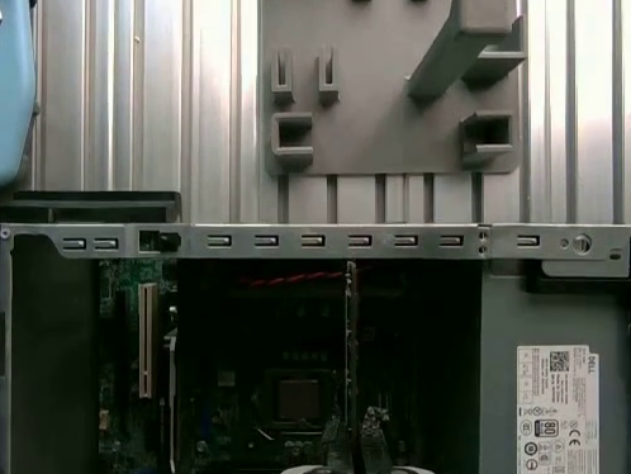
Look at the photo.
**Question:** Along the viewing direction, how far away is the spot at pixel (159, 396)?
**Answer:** 32.1 cm

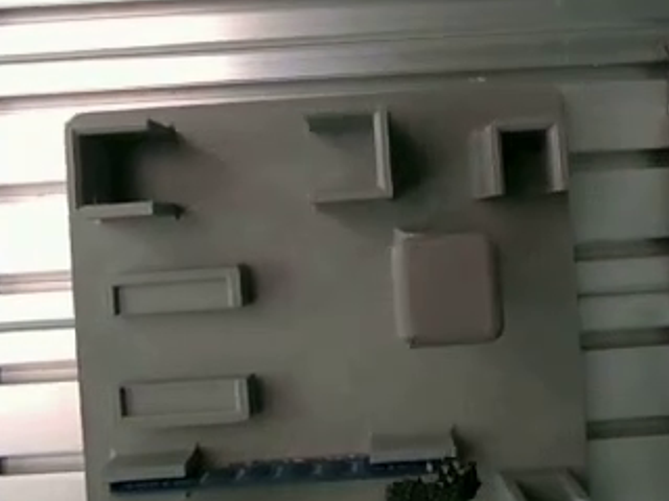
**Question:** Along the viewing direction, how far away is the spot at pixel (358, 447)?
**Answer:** 36.4 cm

